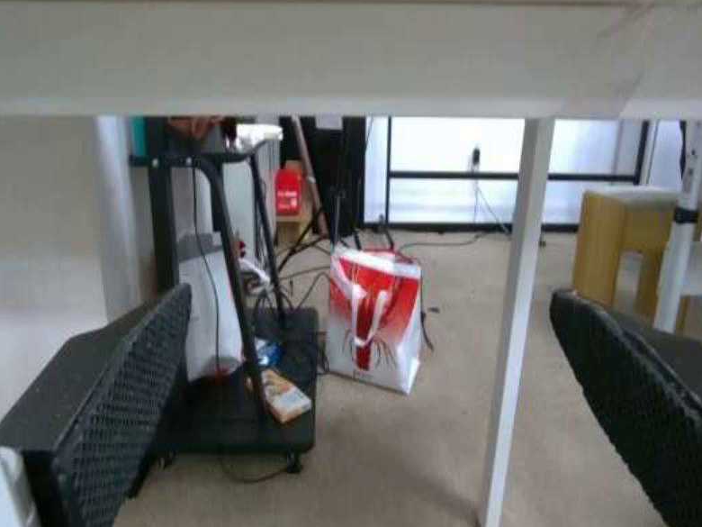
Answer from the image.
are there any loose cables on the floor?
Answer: Yes, there are cables running across the floor.
How far is it from the spot at pixel (216, 237) over to the red-and-white bag seen at (373, 318)? Answer in feet.
Answer: roughly 1.6 ft
How far is the spot at pixel (473, 410) from the spot at pixel (300, 291)? Answer in feet.
Answer: roughly 3.2 ft
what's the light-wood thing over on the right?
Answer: a wooden stool
What's the straight distance from the spot at pixel (517, 343) over to the spot at pixel (566, 411)? Answer in feet.
Answer: roughly 2.1 ft
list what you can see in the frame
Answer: bag, black wheeled stand, wooden stool, cables, small box, white table leg
